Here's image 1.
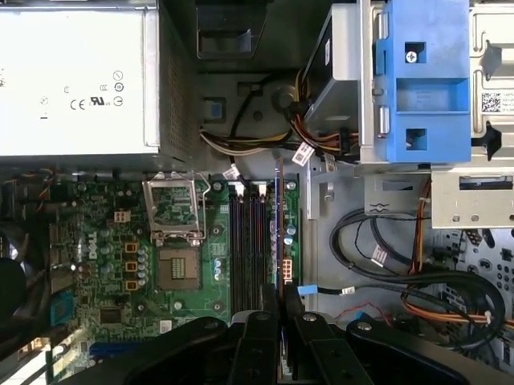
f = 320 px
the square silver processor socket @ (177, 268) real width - 4.1 cm.
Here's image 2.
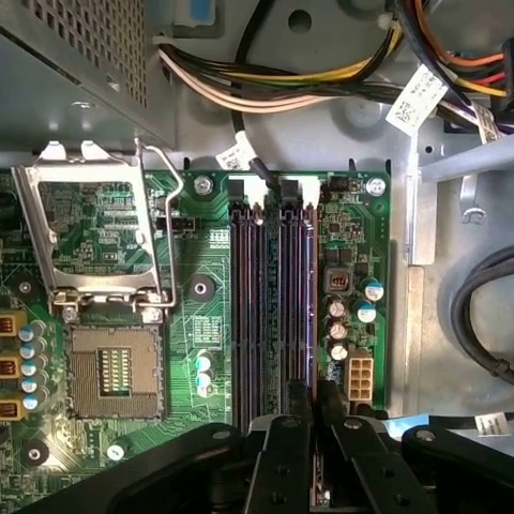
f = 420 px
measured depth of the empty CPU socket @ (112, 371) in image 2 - 18.2 cm.
